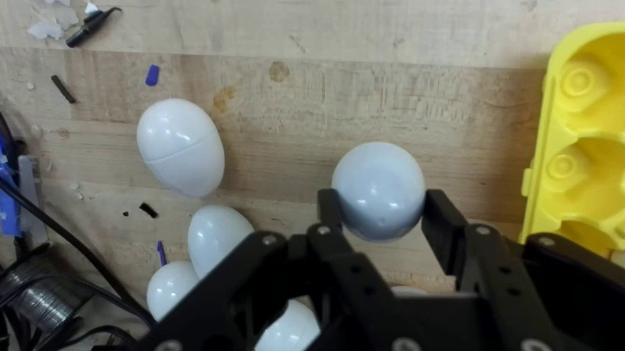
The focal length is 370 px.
Estimate how far from the lens the spot at pixel (570, 236) is. 20.6 centimetres.
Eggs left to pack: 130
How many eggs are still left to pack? 130 eggs
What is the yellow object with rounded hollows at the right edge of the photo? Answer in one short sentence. It is a yellow egg carton or tray.
Depth of the solder spool at pixel (42, 290) from the viewer? 26.6 centimetres.
distance camera the spot at pixel (25, 305) 26.4 centimetres.
The plain white egg at pixel (378, 182) closer than 30 centimetres to the lens? Yes.
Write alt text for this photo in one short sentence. A black robot gripper holds a white plastic egg above a wooden table, with more white eggs and a yellow egg carton nearby.
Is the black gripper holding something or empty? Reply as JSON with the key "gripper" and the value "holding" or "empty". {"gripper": "holding"}
